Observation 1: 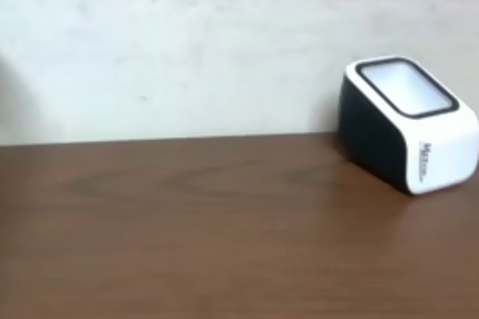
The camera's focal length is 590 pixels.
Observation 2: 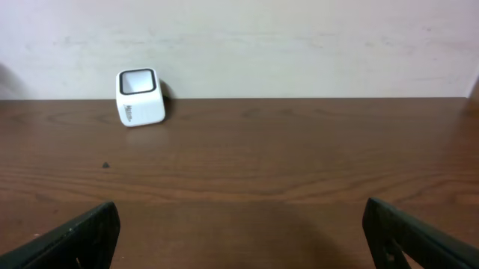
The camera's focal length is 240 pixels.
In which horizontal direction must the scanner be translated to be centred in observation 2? right
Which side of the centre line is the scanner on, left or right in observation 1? right
